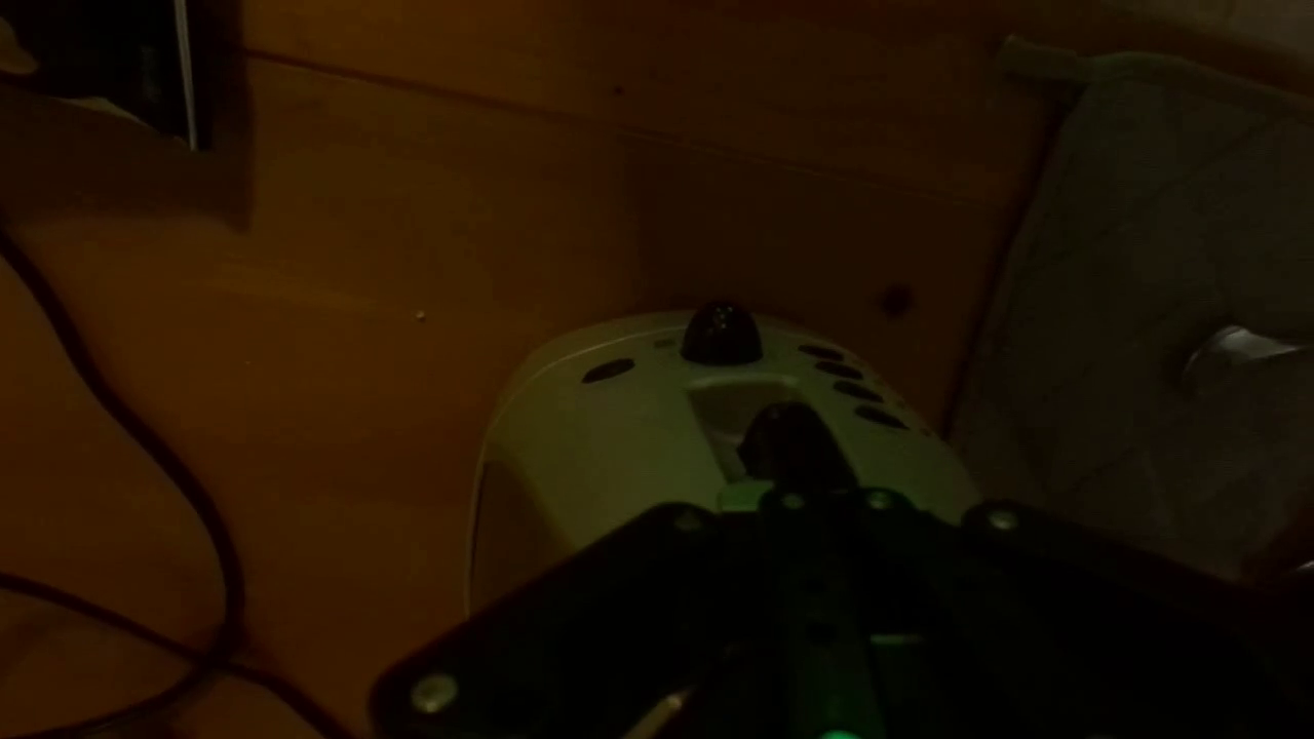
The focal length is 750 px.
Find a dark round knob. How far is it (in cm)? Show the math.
Pixel: (723, 336)
Edge pixels: (685, 333), (759, 333)
Span in pixels = 759 - 685 = 74 px
True span: about 2.4 cm
Distance = focal length * true span / span in pixels = 750 * 2.4 / 74 = 24.3 cm
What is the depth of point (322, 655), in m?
0.327
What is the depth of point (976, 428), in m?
0.340
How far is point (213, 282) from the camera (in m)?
0.268
